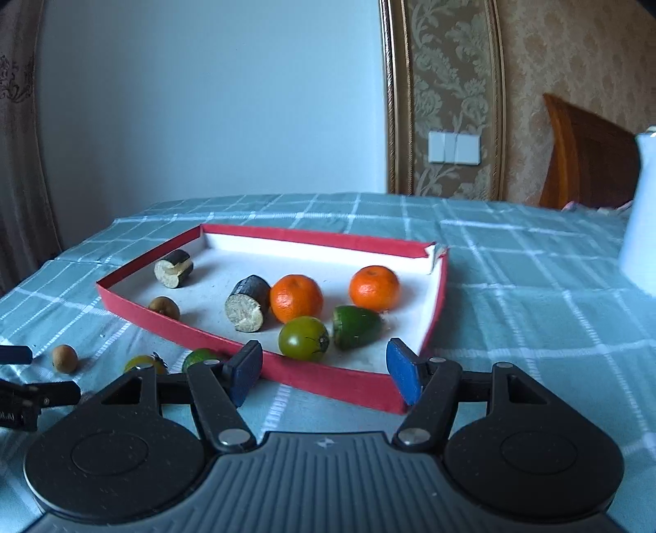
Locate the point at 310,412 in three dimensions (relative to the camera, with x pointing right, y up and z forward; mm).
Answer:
(-9, -86, 177)

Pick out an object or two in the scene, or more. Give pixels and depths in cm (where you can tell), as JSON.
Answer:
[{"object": "tray", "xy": [328, 375], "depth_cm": 16.9}, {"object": "small brown fruit", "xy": [163, 308]}, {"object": "white jug", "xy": [639, 229]}, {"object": "green tomato", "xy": [304, 338], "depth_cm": 19.9}]

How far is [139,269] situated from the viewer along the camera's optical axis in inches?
12.56

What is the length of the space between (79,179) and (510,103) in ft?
5.046

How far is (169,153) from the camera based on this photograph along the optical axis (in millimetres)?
825

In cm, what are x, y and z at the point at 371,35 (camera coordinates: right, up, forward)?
(13.9, 71.0, 70.8)

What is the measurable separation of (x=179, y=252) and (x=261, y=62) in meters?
0.722

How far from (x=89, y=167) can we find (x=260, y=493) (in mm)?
1180

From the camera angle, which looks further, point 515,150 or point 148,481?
point 515,150

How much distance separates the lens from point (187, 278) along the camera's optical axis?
0.334 m

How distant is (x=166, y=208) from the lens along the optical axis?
68.1cm

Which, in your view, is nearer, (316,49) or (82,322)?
(82,322)

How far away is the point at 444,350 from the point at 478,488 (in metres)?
0.192

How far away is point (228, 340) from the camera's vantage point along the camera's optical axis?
18.6 centimetres

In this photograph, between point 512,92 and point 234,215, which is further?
point 512,92

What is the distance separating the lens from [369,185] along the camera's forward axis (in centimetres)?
92.0

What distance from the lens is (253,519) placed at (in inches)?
1.37

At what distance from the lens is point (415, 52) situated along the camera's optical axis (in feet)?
2.224
